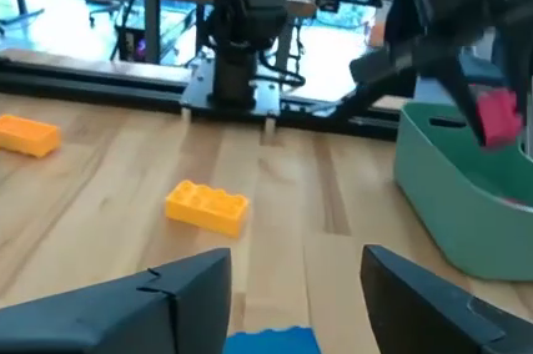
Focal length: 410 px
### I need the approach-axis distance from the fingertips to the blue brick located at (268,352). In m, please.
0.076

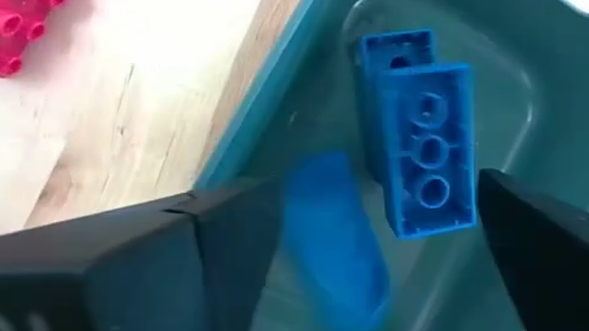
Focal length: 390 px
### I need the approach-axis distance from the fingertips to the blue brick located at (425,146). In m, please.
0.040

